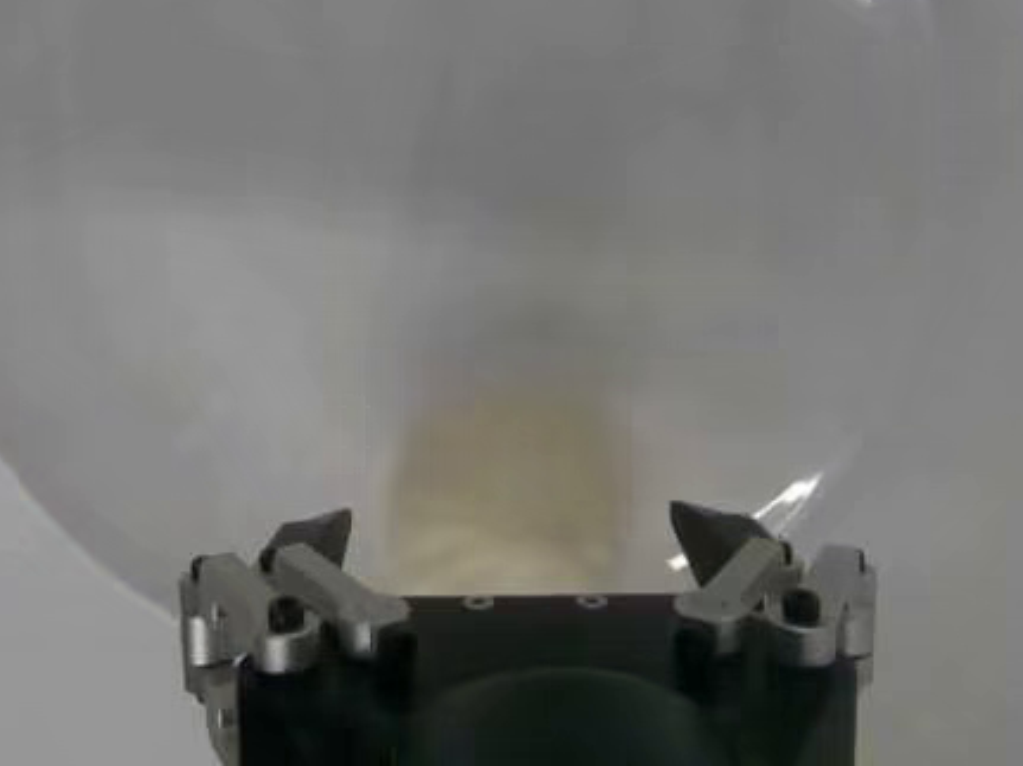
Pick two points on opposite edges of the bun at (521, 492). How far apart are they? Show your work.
True size ≈ 8.4 cm
Edges: (390, 492), (630, 492)
Size in pixels = 630 − 390 = 240 px
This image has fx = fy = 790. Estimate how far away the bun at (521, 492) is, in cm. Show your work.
Distance = focal length × true size ÷ size in pixels = 790 × 8.4 ÷ 240 = 27.6 cm
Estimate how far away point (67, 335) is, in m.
0.232
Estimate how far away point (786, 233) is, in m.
0.265
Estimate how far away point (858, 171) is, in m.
0.261
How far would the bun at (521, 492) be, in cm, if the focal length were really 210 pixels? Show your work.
Distance = focal length × true size ÷ size in pixels = 210 × 8.4 ÷ 240 = 7.3 cm
